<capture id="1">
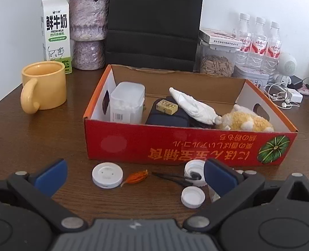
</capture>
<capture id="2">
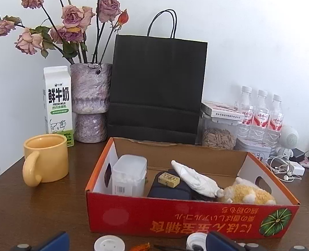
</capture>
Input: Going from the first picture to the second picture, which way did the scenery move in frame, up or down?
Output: Down
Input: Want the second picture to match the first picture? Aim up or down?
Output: Down
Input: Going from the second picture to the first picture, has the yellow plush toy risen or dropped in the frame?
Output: Risen
